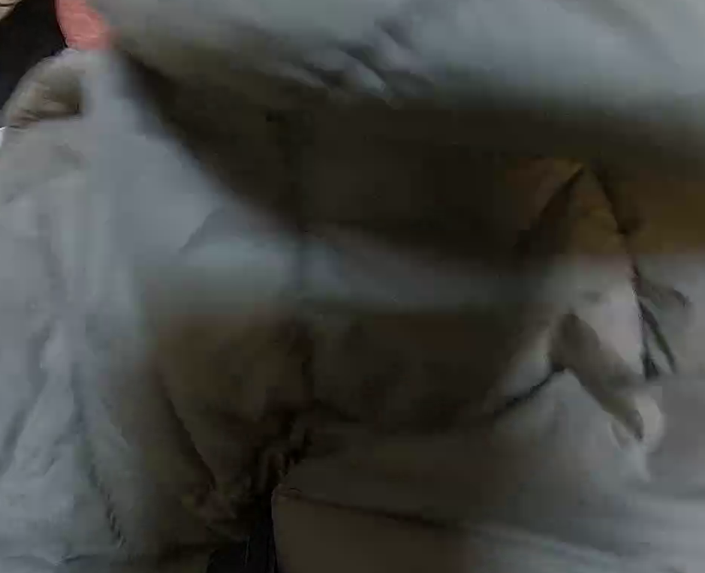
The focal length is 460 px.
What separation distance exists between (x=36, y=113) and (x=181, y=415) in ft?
0.667

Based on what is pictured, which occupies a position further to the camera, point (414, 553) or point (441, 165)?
point (441, 165)

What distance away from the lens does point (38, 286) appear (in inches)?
4.65

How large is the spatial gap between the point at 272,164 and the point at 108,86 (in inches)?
2.31

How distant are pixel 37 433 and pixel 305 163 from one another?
10.3cm

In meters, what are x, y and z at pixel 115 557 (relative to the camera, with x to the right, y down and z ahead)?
(-0.058, 0.065, 0.088)

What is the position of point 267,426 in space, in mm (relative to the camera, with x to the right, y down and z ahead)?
(-18, 30, 94)

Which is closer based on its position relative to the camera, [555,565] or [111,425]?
[555,565]

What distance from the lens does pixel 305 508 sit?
0.084 m

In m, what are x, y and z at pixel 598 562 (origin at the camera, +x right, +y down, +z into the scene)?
(0.056, 0.054, 0.076)

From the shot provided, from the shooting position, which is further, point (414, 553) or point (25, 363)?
point (25, 363)

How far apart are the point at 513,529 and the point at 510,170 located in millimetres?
82

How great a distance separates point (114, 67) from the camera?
12.2 centimetres

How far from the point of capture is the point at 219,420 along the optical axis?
0.094 metres

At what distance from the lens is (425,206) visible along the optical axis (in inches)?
4.33

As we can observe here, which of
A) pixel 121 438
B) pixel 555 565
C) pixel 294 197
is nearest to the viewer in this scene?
pixel 555 565

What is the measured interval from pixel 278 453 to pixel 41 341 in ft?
0.254

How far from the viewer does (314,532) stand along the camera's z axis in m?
0.080

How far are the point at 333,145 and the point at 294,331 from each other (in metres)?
0.053

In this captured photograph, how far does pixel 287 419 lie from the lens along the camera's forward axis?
9.6 centimetres

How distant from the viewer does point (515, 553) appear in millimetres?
74

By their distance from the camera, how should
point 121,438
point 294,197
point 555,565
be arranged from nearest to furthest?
point 555,565, point 121,438, point 294,197

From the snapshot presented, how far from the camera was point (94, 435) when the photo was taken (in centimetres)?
9.5
